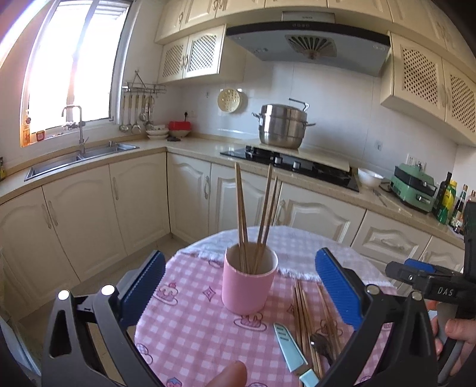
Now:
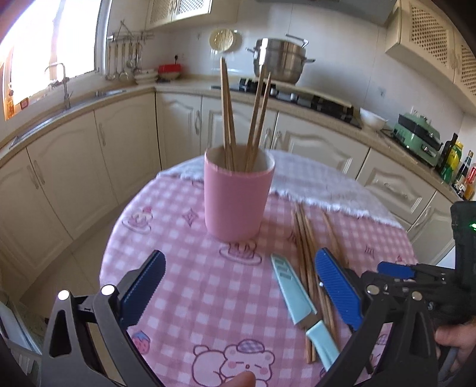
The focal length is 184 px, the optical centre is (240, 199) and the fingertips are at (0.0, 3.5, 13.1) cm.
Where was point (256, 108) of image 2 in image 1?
[264, 206]
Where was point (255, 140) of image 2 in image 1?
[263, 239]
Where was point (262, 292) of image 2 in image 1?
[267, 351]
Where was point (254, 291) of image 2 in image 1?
[260, 350]
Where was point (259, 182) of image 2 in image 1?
[266, 278]
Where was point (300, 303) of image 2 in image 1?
[296, 357]
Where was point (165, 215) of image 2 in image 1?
[188, 290]
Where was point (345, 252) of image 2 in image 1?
[335, 316]
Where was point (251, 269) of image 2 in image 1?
[258, 334]
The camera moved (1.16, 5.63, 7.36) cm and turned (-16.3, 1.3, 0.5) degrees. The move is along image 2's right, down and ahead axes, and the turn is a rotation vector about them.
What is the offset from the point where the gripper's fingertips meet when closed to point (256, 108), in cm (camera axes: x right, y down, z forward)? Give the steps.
In image 1: (264, 206)
Lens distortion: too large to triangulate
Depth ~ 22.2 cm
Right of the camera ~ 2.2 cm
Down from the camera ~ -12.1 cm
From the fingertips = (right, down, depth) - fingertips = (2.2, -12.1, 22.2) - (0.0, 3.5, 13.1) = (2.2, -15.6, 9.1) cm
If I closed now, would that point be between the fingertips? no
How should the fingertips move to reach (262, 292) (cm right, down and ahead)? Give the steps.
In image 1: (267, 351)
Lens distortion: too large to triangulate
Depth ~ 19.2 cm
Right of the camera ~ 2.6 cm
Down from the camera ~ 10.8 cm
From the fingertips = (right, down, depth) - fingertips = (2.6, 10.8, 19.2) - (0.0, 3.5, 13.1) = (2.6, 7.3, 6.1) cm
If I closed now, would that point be between the fingertips? no
